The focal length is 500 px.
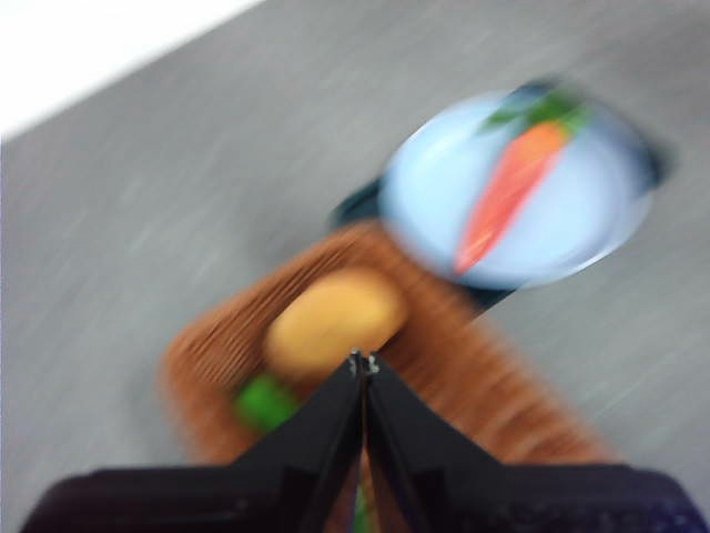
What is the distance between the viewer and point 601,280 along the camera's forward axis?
403mm

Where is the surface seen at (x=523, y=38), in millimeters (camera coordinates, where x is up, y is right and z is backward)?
(256, 178, -565)

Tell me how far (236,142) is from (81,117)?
0.740 ft

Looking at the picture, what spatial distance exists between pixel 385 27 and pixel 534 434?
0.506 m

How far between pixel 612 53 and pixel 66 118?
2.099 ft

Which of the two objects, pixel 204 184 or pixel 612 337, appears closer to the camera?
pixel 612 337

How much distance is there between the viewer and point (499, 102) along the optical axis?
51.1 centimetres

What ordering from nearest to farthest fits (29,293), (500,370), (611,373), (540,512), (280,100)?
(540,512)
(500,370)
(611,373)
(29,293)
(280,100)

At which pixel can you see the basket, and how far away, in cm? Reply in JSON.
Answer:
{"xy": [445, 366], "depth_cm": 36.4}

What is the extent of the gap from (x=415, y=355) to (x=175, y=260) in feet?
0.835

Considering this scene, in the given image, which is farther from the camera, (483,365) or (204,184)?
(204,184)

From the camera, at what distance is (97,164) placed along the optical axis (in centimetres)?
57.5

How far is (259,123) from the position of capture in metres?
0.565

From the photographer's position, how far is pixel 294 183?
51.1cm

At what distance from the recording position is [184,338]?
36.8cm

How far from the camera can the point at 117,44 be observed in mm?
621

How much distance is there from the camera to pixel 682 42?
0.522 m

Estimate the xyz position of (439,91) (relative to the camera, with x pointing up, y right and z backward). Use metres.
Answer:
(0.189, 0.082, -0.543)
